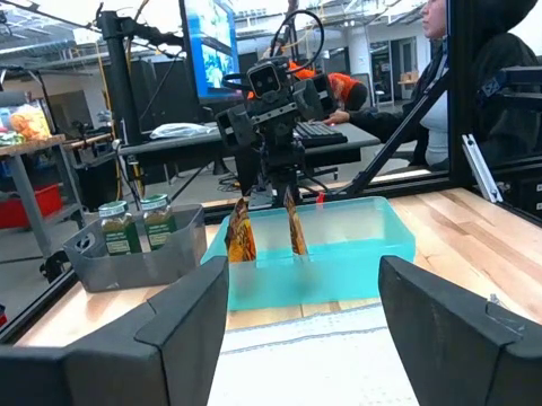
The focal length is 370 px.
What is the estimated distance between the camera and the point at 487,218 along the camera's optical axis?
0.588 meters

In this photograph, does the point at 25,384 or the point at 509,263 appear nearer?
the point at 25,384

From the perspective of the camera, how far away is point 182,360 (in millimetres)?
68

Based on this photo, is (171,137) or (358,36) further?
(358,36)

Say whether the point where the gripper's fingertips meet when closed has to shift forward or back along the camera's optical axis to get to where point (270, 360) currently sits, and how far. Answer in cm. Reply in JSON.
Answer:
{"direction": "forward", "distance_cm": 24.1}

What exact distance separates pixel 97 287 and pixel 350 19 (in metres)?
4.733

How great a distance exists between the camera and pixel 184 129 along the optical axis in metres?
1.223

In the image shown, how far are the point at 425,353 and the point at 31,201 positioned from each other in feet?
10.547

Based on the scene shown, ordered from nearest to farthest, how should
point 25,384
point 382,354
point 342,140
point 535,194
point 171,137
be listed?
point 25,384
point 382,354
point 535,194
point 342,140
point 171,137

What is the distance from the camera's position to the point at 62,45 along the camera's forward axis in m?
4.830

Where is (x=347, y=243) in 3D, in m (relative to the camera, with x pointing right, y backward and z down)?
(0.123, -0.589, 0.065)

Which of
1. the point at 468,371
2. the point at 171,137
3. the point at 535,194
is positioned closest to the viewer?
the point at 468,371

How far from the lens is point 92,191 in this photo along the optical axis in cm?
366.9

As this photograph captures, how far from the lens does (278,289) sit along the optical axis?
1.418 ft

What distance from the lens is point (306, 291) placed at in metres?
0.431

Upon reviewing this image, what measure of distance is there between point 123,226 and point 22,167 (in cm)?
264.7

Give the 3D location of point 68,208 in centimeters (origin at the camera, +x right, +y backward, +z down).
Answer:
(-181.2, -325.7, 4.6)

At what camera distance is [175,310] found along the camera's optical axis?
71 mm

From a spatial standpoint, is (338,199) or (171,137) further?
(171,137)

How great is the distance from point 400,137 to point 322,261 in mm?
422

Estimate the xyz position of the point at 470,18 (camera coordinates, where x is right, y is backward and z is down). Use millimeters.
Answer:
(361, -658, -334)

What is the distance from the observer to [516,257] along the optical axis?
0.462 m

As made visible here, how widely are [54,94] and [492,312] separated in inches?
227.95

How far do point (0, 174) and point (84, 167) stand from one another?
2.257 ft

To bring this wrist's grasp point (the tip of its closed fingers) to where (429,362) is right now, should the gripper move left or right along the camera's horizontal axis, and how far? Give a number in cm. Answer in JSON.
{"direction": "right", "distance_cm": 2.4}

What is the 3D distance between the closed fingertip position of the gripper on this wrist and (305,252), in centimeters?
34.1

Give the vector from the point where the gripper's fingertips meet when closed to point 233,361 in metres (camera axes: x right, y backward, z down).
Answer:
(-0.048, -0.247, 0.136)
